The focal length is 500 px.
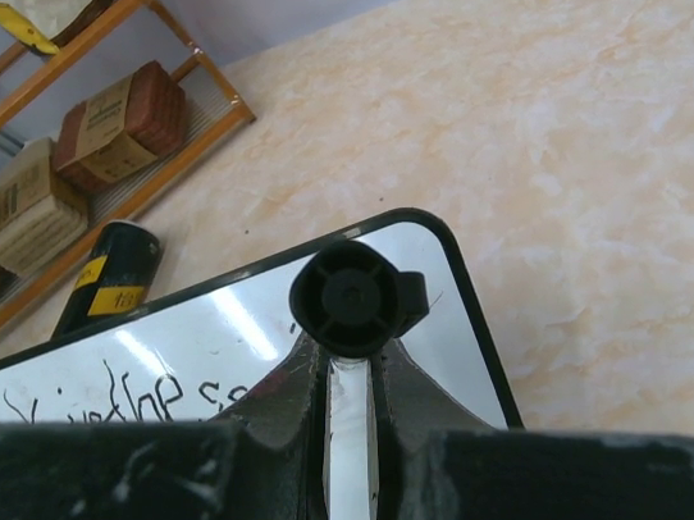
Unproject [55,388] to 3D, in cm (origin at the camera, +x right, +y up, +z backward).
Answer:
(-15.7, -7.0, -27.6)

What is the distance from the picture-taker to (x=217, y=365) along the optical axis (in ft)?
0.800

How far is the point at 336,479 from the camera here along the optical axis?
230 mm

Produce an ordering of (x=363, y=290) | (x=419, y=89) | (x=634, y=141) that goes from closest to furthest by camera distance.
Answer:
(x=363, y=290)
(x=634, y=141)
(x=419, y=89)

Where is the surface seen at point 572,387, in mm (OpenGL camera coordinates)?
(131, -74, -284)

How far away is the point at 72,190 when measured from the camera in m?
0.592

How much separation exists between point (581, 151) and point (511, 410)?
0.749ft

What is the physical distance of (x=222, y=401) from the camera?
24.6 cm

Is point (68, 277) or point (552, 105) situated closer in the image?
point (552, 105)

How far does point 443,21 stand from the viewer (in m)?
0.498

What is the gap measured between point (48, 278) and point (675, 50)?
2.094 ft

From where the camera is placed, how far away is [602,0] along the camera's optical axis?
41.4 centimetres

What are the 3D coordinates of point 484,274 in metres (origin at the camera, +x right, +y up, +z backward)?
(0.095, -0.010, -0.343)

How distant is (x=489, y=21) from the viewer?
46.7cm

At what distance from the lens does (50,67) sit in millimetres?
478

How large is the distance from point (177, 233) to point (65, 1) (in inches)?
9.16

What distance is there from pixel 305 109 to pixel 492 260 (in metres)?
0.285

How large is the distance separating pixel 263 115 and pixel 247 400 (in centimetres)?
51.4

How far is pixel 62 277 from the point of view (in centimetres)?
58.8

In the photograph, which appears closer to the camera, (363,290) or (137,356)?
(363,290)

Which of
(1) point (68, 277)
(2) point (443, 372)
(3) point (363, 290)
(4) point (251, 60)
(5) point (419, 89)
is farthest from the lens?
(4) point (251, 60)

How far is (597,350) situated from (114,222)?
0.435 meters

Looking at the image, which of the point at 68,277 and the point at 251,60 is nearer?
the point at 68,277
